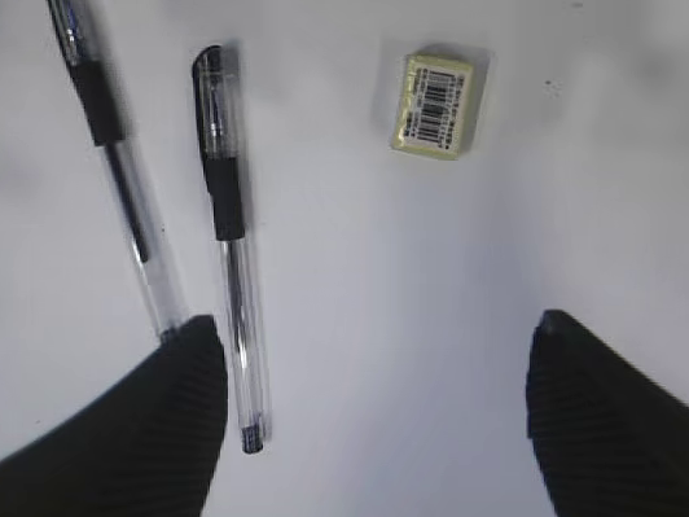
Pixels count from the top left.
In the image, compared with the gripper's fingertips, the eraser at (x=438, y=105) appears higher.
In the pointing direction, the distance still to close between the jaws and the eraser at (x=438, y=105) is 9.6 centimetres.
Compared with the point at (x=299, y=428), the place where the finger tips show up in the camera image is higher.
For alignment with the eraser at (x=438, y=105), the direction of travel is right.
